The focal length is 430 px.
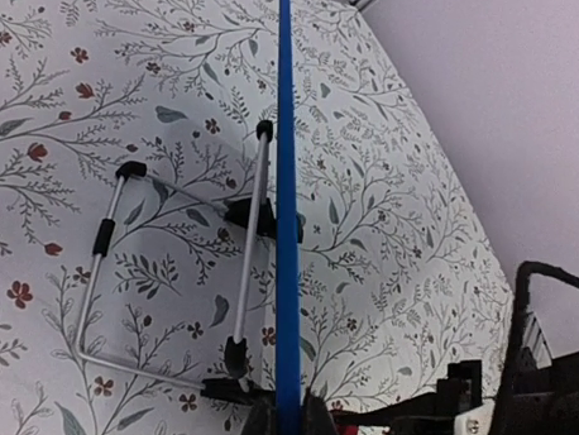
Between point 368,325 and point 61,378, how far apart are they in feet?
0.987

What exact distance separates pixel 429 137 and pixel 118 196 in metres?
0.582

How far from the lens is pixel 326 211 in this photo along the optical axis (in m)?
0.461

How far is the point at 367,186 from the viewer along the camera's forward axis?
1.747 feet

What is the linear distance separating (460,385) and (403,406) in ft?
0.121

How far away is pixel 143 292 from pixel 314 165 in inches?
9.97

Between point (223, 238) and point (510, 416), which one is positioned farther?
point (223, 238)

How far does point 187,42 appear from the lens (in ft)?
1.387

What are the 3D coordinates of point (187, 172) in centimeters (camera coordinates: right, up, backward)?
(-8.7, 3.8, -36.0)

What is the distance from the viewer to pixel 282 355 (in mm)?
101

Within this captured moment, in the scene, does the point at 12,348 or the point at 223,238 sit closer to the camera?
the point at 12,348

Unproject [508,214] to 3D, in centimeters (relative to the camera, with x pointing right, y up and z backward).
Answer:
(41.6, 0.2, -74.9)

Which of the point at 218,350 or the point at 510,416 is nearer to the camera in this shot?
the point at 510,416

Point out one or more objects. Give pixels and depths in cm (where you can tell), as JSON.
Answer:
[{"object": "wire stand", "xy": [108, 264]}, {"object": "whiteboard", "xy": [285, 177], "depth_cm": 13.6}]

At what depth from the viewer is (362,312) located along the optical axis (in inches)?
17.10

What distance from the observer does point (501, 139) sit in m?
0.726

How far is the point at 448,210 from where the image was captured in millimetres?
666

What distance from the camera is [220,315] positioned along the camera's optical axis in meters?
0.327
